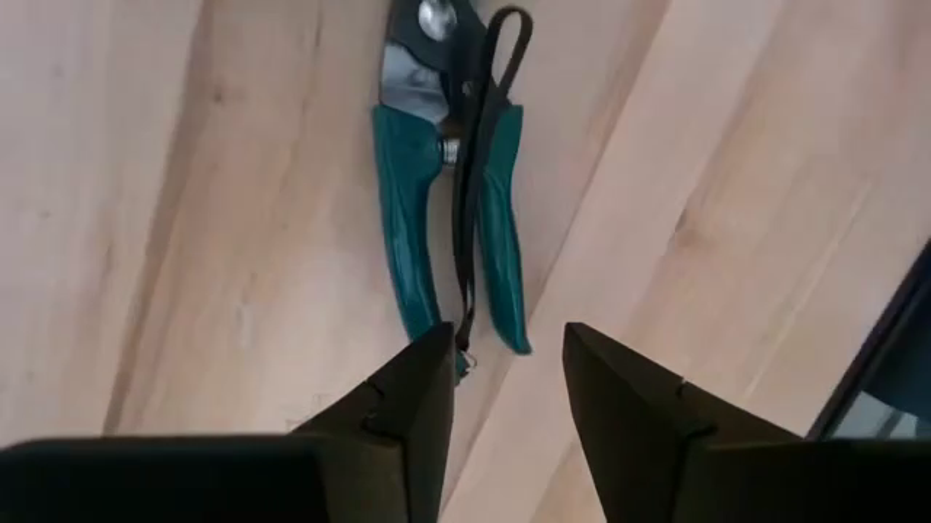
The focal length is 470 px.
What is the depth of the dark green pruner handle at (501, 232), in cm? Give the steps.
Physical span ≈ 8.2 cm
Opposite edges: (498, 123), (506, 343)
Apparent span = √((506 - 498)² + (343 - 123)²) = 220 px
Distance from the camera = focal length · physical span / apparent span = 470 · 8.2 / 220 = 17.5 cm
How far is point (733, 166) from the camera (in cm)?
19.6
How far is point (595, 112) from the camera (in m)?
0.173
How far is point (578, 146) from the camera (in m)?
0.175
